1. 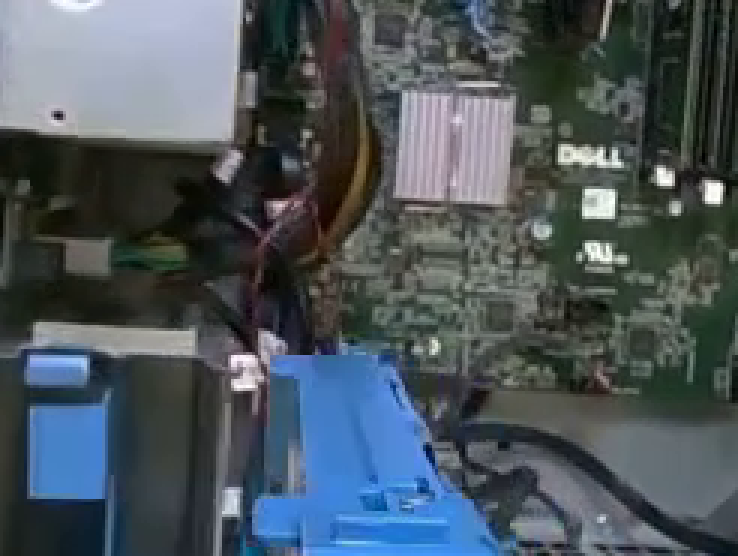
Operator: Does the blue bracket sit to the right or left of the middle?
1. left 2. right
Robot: 1
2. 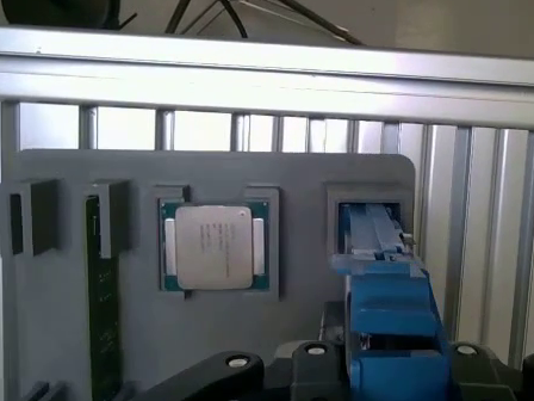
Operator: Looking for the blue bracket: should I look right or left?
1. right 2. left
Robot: 1
